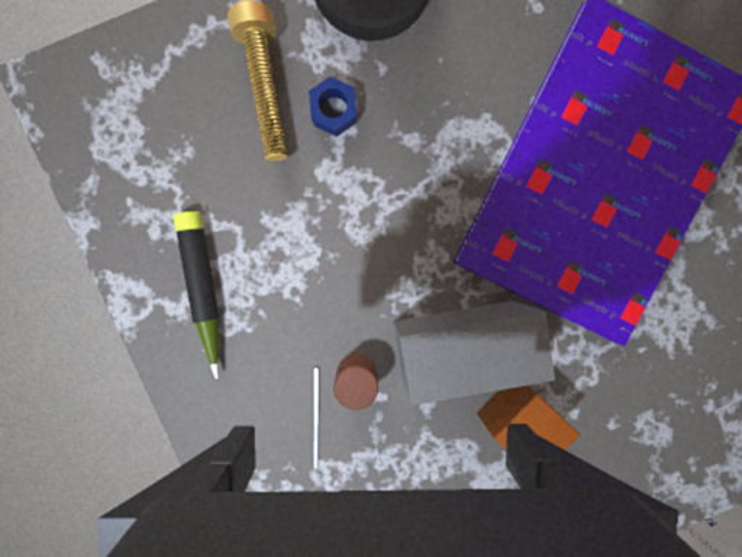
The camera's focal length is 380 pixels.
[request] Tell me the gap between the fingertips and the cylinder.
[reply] 10.0 centimeters
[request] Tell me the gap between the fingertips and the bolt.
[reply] 26.7 centimeters
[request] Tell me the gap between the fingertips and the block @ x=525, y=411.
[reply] 13.8 centimeters
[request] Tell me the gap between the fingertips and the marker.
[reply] 18.0 centimeters
